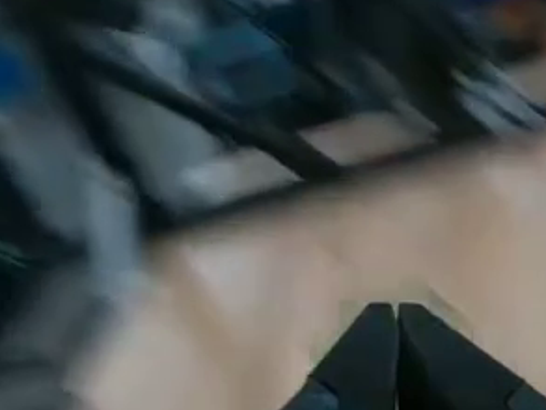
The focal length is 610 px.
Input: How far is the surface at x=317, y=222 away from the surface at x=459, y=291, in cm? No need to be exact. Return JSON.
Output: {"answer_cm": 22}
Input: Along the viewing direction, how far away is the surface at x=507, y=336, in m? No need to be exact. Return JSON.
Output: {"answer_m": 0.37}
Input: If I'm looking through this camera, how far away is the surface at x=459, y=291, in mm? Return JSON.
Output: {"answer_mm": 433}
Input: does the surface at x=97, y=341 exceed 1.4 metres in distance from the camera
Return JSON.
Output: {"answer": false}
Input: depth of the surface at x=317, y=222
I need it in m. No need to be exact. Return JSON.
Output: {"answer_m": 0.63}
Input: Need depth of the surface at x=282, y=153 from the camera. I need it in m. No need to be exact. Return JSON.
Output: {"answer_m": 0.66}
